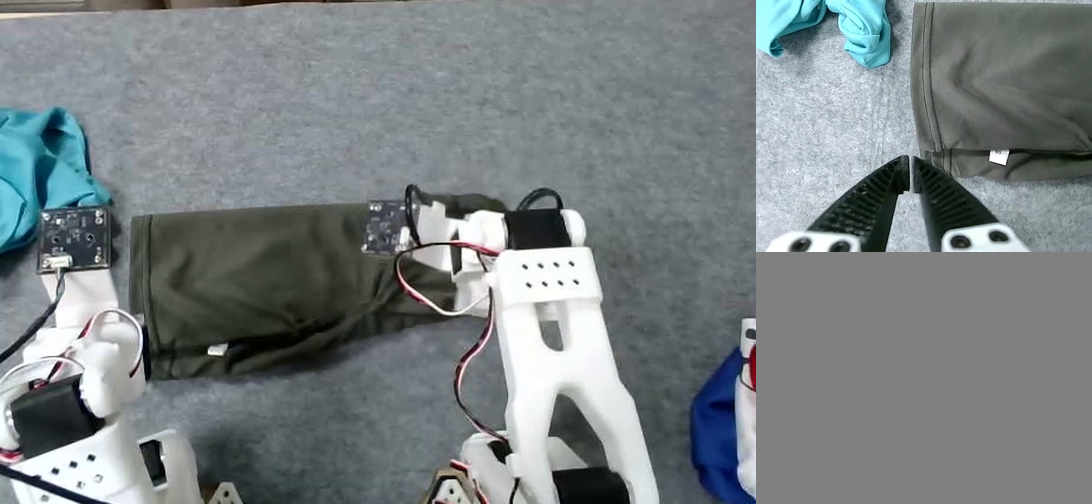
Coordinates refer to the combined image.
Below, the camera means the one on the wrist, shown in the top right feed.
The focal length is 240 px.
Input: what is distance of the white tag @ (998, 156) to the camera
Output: 211 millimeters
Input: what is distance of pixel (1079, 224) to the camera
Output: 198 millimeters
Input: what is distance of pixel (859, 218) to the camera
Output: 86 millimeters
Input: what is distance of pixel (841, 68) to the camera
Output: 241 millimeters
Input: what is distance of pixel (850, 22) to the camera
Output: 202 millimeters
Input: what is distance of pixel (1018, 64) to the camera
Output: 212 millimeters
